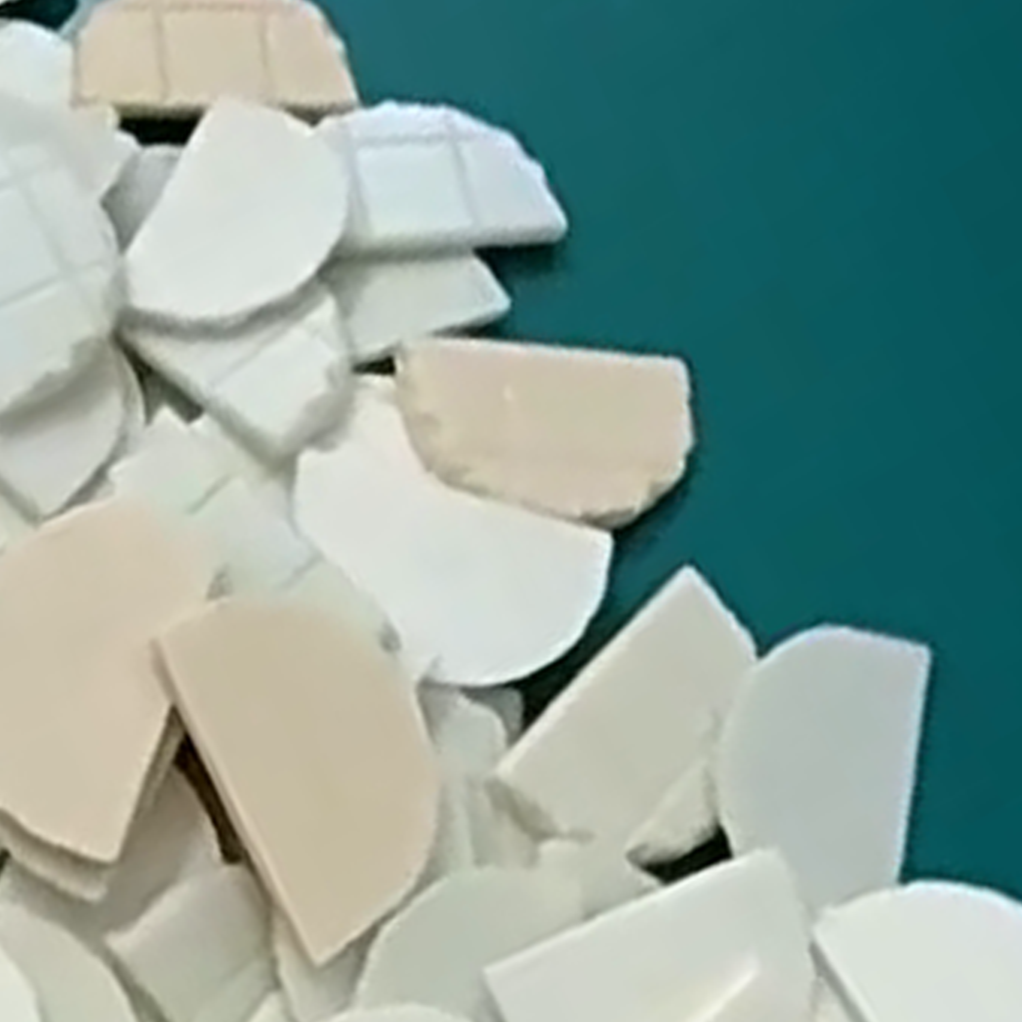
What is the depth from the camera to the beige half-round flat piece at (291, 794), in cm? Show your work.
Edges: (212, 601), (371, 930)
Actual size parallel to the image plane ~ 7.2 cm
Size in the image = sqrt((371 - 212)**2 + (930 - 601)**2) = 365 px
Focal length ~ 2140 px
Depth = focal length * actual size / size in the image = 2140 * 7.2 / 365 = 42.2 cm
